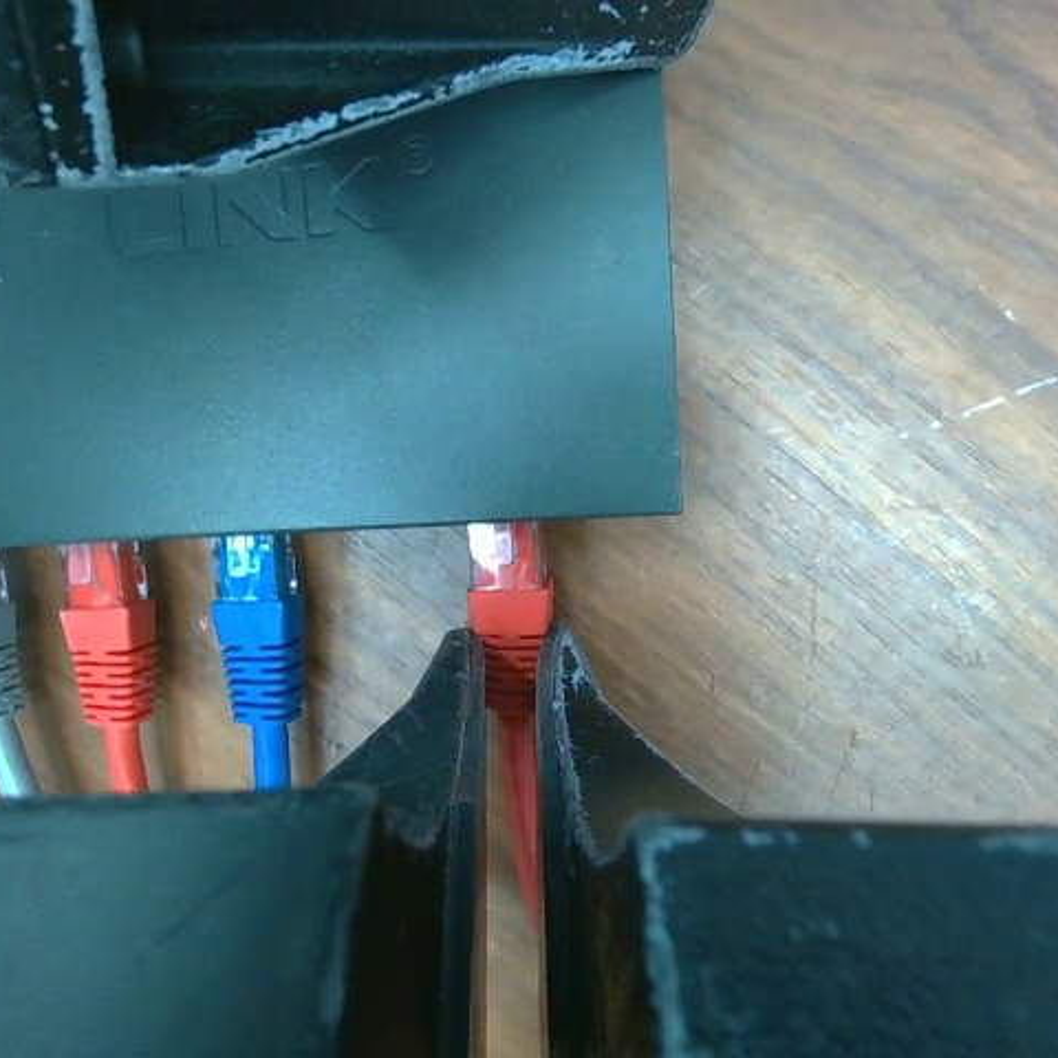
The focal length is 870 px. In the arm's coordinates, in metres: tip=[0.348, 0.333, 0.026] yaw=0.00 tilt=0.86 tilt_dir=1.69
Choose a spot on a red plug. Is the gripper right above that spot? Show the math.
Red plug: pixel (510, 585)
Going straight down, the gripper lands at: (512, 646)
Error right in the picture ≈ 0.002 m
Error up in the picture ≈ 0.011 m
Picture right, in the arm's axes = (cos(yaw), sin(yaw)) = (cos(0.00), sin(0.00)) = (1.000, 0.000)
Picture up, in the arm's axes = (-sin(yaw), cos(yaw)) = (0.000, 1.000)
Move = error right * picture right + error up * picture up = 0.002 * (1.000, 0.000) + 0.011 * (0.000, 1.000) = (0.002, 0.011) m
Goal = tip + move = (0.348, 0.333) + (0.002, 0.011) = (0.350, 0.344) m
Length of the move = sqrt(0.002^2 + 0.011^2) = 0.011 m
Lined up (within 0.02 m)? 0.011 < 0.02, so yes
